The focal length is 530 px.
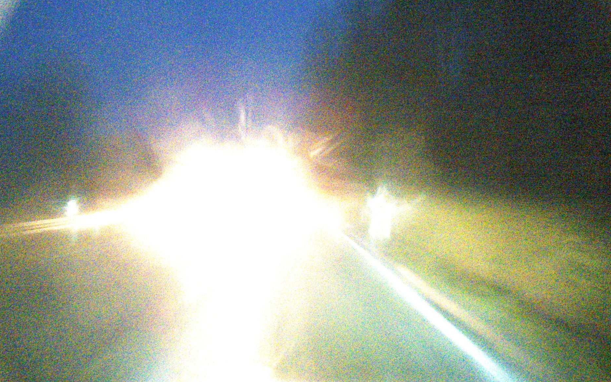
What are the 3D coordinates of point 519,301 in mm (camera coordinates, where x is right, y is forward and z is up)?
(2971, 7328, -1457)

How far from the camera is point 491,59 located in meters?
16.4

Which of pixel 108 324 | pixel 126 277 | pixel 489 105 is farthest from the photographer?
pixel 489 105

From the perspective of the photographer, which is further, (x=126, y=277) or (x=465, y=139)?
(x=465, y=139)

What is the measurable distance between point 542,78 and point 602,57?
9.66ft

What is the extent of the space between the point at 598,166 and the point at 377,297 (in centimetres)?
636

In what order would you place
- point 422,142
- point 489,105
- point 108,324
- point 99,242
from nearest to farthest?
point 108,324 → point 99,242 → point 489,105 → point 422,142

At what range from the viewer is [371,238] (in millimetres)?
15003

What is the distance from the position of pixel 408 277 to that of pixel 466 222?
222 inches

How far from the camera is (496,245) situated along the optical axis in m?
10.6

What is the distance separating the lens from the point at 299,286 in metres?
8.32

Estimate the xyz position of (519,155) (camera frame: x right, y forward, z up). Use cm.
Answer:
(652, 1604, 104)

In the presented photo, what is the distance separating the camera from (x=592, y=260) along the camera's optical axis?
7.49 m

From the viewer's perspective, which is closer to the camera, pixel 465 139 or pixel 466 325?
pixel 466 325

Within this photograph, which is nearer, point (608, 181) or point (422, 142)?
point (608, 181)

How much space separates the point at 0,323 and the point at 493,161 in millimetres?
14929

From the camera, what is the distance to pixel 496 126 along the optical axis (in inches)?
674

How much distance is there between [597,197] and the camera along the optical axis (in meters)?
11.9

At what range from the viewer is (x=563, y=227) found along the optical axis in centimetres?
967

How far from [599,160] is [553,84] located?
2979 millimetres

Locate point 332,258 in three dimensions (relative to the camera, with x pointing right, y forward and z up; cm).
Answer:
(59, 1171, -141)

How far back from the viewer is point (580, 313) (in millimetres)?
6357

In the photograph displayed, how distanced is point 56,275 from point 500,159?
44.5 feet
